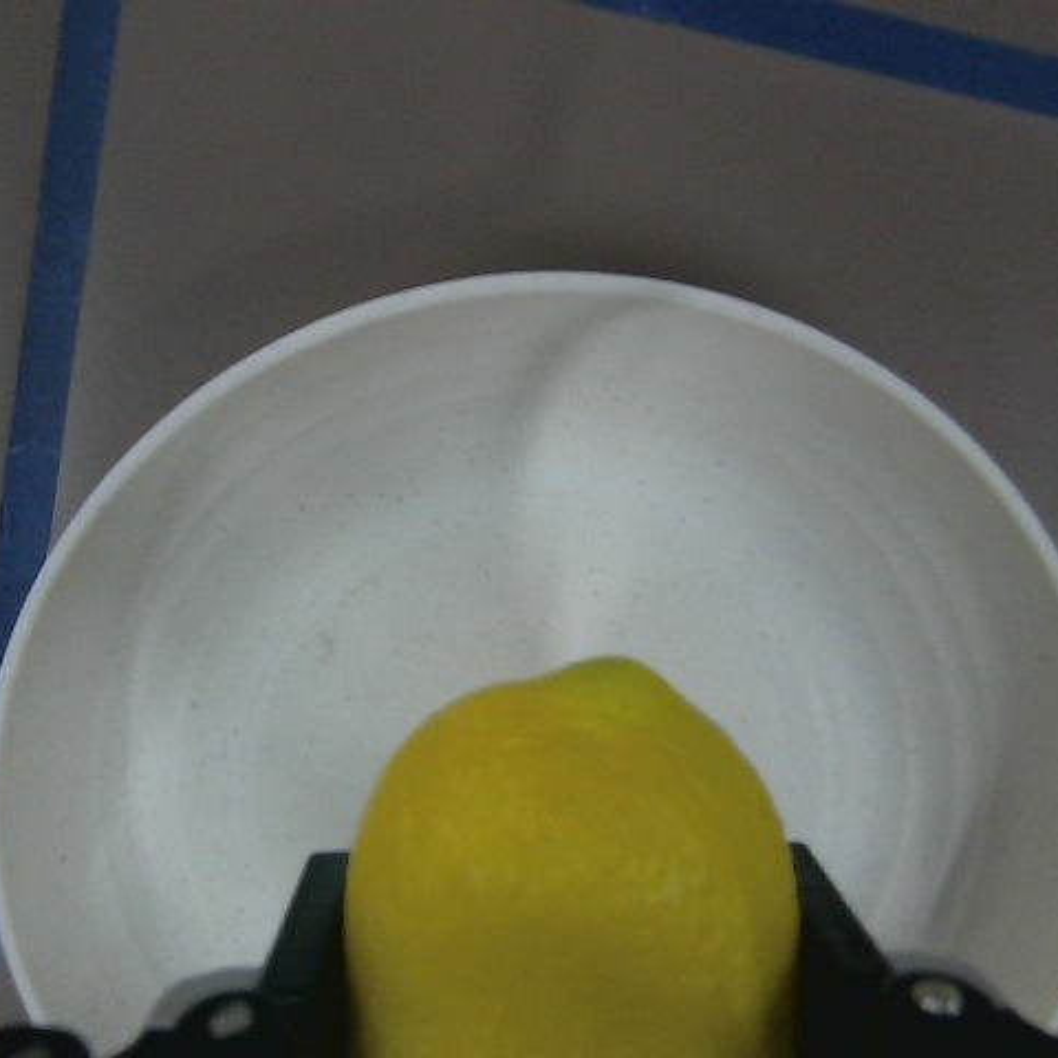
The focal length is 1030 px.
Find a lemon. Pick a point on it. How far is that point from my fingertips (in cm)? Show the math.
Where the fingertips would meet: pixel (553, 898), depth ≈ 16.0 cm
Lemon: pixel (569, 871), depth ≈ 13.8 cm
Forward = object depth - fingertip depth = 13.8 - 16.0 = -2.2 cm
Right of the fingertips ≈ 0.1 cm
Down from the fingertips ≈ -1.1 cm
Straight-line distance = √(forward² + right² + down²) = √((-2.2)² + 0.1² + (-1.1)²) = 2.5 cm
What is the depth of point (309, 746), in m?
0.20
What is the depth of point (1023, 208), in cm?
18.3
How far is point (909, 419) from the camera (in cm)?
16.7
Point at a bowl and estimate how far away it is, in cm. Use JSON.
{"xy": [470, 483], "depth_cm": 18.9}
